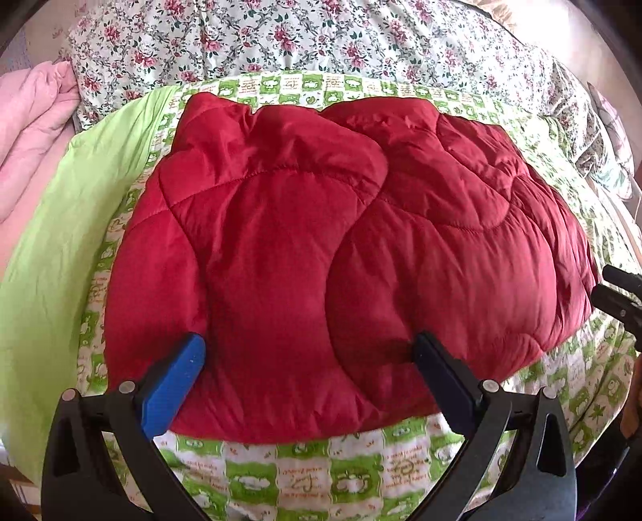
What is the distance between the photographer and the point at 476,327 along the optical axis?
11.0 cm

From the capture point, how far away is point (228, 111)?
203 mm

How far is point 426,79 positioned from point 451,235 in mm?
526

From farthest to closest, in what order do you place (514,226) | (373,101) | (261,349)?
1. (373,101)
2. (514,226)
3. (261,349)

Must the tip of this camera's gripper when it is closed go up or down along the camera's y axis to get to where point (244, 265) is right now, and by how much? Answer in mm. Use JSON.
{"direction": "up", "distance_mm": 33}

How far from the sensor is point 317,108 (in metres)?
0.375

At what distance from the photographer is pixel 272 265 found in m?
0.124

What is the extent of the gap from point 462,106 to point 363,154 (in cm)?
46.3

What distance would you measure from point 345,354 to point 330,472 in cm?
12.0

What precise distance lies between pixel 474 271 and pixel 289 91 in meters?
0.439

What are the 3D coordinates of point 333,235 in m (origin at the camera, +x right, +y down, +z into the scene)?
(0.013, -0.015, 0.132)

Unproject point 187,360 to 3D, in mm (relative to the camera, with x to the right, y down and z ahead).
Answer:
(-51, 41, 89)

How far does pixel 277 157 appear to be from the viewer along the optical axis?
0.170m

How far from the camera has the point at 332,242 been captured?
5.10 inches

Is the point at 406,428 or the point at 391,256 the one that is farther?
the point at 406,428

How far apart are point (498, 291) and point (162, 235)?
8.15 inches

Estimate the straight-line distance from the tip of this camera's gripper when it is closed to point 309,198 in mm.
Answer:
75

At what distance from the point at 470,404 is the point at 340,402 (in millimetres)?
65

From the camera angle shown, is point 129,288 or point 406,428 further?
point 406,428

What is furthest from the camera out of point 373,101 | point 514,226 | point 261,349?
point 373,101

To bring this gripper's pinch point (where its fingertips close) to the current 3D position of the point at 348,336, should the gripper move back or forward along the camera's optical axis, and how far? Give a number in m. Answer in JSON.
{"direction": "back", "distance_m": 0.019}

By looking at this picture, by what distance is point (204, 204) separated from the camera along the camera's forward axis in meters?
0.146

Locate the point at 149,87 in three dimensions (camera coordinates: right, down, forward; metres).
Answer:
(-0.344, -0.375, 0.348)

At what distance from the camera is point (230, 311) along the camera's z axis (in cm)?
11.5

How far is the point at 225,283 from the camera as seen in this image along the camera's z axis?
0.120 metres

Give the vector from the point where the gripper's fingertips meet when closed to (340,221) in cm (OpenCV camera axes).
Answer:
(1.8, -5.7, 0.6)
